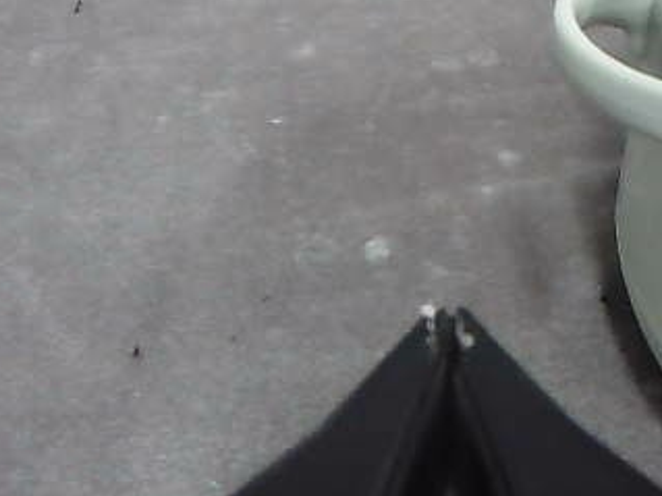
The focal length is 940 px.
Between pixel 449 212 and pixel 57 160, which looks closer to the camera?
pixel 449 212

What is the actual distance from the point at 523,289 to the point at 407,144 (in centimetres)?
9.5

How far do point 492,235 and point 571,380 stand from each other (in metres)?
0.070

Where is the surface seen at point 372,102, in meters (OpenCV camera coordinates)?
(0.018, -0.063, 0.405)

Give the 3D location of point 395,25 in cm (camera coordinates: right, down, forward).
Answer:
(3.1, -11.0, 46.0)

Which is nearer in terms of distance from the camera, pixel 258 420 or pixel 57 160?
pixel 258 420

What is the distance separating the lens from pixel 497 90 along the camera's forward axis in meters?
0.407

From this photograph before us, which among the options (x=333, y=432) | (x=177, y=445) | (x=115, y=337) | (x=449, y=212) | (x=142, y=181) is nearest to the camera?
(x=333, y=432)

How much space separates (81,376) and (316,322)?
0.070 metres

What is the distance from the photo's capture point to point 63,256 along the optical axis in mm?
339

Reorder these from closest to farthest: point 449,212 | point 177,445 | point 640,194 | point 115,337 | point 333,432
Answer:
1. point 333,432
2. point 640,194
3. point 177,445
4. point 115,337
5. point 449,212

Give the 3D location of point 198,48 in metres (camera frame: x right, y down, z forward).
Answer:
(-0.063, -0.095, 0.453)

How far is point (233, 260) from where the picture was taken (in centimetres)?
33.1

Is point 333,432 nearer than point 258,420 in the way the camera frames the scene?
Yes

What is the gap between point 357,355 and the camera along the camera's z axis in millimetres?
292

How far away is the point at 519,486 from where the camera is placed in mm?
85

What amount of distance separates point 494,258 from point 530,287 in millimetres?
18

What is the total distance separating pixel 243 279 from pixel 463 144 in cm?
11.0

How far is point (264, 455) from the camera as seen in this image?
26.8cm

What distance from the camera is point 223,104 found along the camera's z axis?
41.2 cm

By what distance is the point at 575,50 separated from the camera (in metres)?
0.184

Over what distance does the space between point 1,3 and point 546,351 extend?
35.6 cm

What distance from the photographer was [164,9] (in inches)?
19.23
